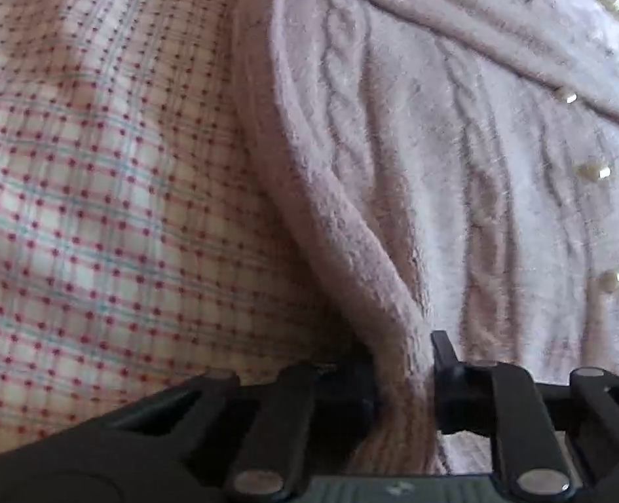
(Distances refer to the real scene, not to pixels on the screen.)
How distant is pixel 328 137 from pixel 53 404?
0.13m

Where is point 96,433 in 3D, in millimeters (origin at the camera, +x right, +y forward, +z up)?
(-37, 72, -30)

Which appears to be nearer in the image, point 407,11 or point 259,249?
point 259,249

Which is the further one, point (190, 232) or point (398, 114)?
point (398, 114)

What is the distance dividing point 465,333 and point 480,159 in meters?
0.08

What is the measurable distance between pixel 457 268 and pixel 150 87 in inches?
5.05

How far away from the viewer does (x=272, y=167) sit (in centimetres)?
14.0

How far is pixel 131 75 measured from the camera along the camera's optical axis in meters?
0.14

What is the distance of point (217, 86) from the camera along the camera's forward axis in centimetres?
16.2

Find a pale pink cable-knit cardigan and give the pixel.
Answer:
(459, 161)

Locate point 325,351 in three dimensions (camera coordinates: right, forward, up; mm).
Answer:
(4, 145, -30)

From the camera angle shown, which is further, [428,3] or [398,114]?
[428,3]

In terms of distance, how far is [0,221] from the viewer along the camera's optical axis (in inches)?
4.23

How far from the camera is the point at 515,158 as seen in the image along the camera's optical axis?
22.7cm

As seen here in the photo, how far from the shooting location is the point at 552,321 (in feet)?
0.63

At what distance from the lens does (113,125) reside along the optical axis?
0.439 feet

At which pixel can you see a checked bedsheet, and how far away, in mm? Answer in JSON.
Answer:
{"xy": [33, 186], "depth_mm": 116}

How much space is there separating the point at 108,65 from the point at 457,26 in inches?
8.01

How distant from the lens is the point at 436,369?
107 millimetres
